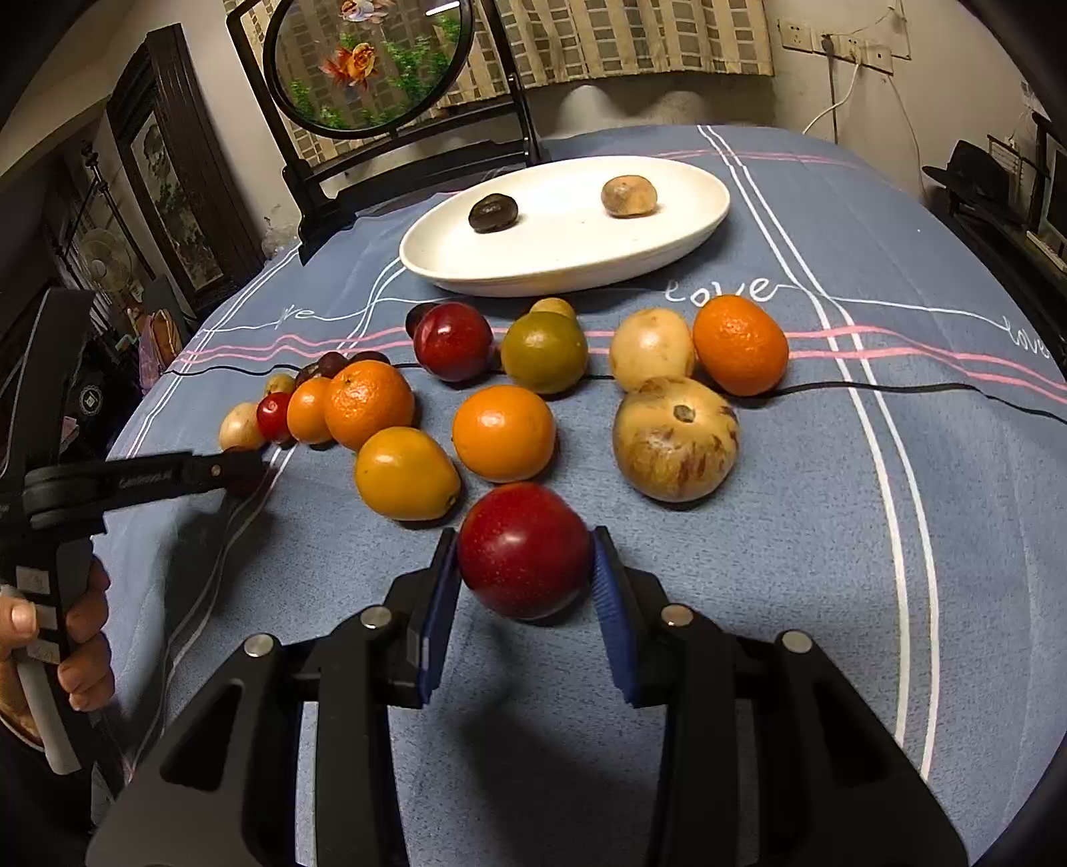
Cutting a taut straight cable from the camera to each object, which object, the dark fruit seen at column 491, row 215 or the tan fruit seen at column 675, row 431, gets the shorter cable? the tan fruit
After rotating the image 360 degrees, does the dark fruit seen at column 491, row 215 appear to the left of the tan fruit seen at column 675, row 431? yes
Coming at the dark fruit seen at column 491, row 215 from the same side as the tan fruit seen at column 675, row 431: is that the left or right in the camera image? right
